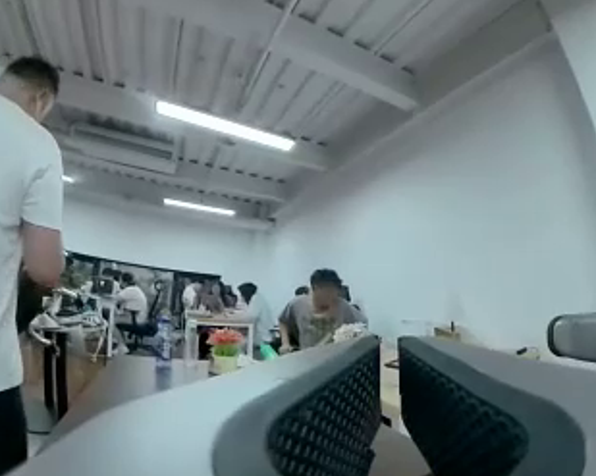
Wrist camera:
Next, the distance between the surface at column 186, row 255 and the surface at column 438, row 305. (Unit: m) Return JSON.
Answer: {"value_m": 5.066}
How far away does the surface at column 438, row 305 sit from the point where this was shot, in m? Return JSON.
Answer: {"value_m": 2.042}
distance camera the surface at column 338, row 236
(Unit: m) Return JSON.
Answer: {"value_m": 3.534}
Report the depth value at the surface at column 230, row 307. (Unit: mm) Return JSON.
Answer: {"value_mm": 4830}
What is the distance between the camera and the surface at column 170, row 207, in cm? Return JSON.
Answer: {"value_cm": 563.0}
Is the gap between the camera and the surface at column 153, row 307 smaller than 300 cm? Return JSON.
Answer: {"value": false}
